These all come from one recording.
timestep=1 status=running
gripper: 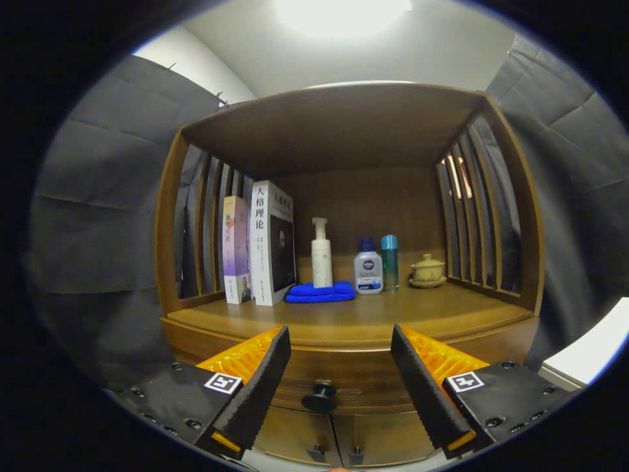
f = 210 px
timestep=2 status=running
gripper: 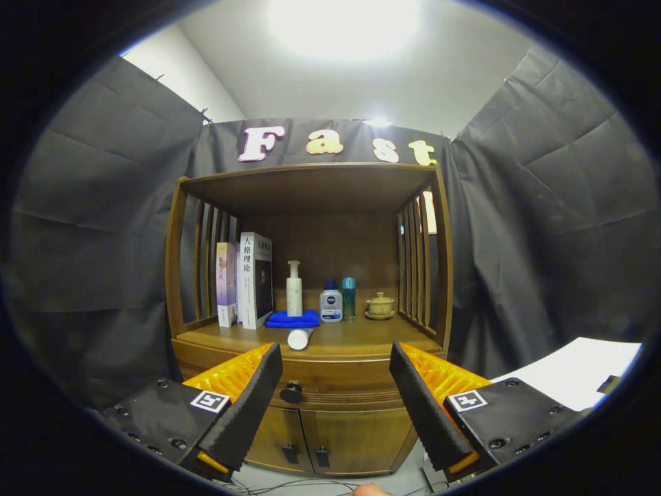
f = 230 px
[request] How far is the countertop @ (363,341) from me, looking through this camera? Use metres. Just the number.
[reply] 0.420
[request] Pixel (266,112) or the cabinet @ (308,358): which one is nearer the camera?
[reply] cabinet @ (308,358)
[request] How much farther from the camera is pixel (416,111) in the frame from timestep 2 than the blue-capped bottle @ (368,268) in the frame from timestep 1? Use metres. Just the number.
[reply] 1.678
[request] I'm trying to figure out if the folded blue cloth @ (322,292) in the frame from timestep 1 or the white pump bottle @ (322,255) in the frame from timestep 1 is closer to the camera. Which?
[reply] folded blue cloth
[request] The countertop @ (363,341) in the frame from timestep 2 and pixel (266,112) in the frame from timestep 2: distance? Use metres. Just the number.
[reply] 3.273
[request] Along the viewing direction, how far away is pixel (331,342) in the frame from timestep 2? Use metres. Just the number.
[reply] 0.426
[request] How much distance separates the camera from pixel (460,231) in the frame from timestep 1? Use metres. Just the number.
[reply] 0.405
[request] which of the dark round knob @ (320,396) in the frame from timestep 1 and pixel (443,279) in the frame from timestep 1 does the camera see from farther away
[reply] pixel (443,279) in the frame from timestep 1
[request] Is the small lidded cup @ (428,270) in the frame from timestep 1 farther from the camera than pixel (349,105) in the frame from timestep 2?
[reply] no
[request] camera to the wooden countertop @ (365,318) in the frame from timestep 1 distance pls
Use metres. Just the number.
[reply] 0.278
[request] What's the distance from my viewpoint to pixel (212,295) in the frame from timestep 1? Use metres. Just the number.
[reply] 0.404
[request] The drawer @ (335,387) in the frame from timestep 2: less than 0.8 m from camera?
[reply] yes
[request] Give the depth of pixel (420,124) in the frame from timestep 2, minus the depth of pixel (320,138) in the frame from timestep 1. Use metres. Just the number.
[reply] 1.762
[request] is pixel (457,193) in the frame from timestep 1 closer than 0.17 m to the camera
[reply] no
